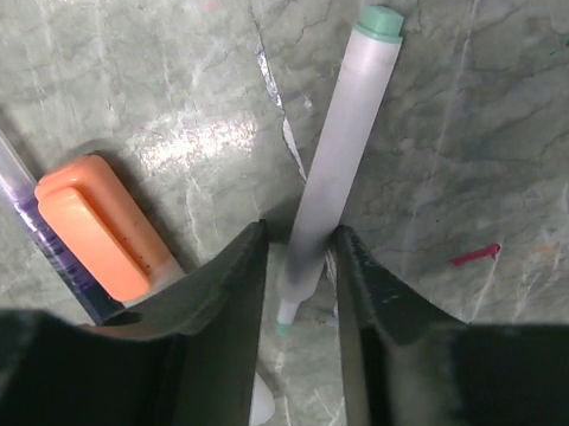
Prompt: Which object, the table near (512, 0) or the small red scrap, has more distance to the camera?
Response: small red scrap

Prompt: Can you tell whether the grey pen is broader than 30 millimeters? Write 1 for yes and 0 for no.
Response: 0

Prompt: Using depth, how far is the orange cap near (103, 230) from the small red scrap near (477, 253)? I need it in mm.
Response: 117

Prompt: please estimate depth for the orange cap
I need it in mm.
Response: 135

